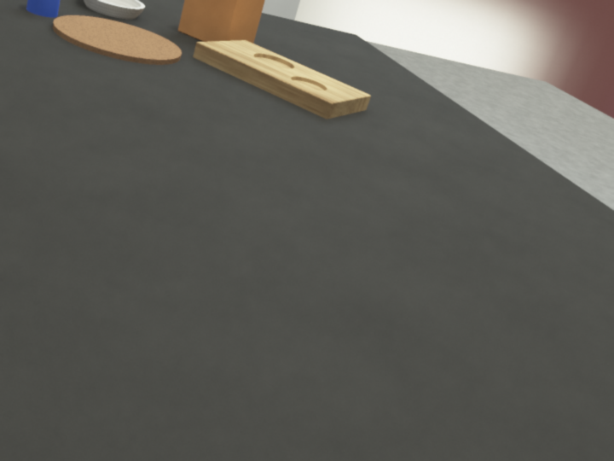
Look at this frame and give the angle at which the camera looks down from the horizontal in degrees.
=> 24
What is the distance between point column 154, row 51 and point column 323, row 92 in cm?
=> 13
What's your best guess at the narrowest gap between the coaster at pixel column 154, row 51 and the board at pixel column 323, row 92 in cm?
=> 1
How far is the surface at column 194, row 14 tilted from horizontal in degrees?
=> 90
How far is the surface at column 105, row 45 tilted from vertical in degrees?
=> 89
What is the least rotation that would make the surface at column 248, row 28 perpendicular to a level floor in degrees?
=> 0
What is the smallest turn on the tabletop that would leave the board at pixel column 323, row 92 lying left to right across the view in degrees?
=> 30
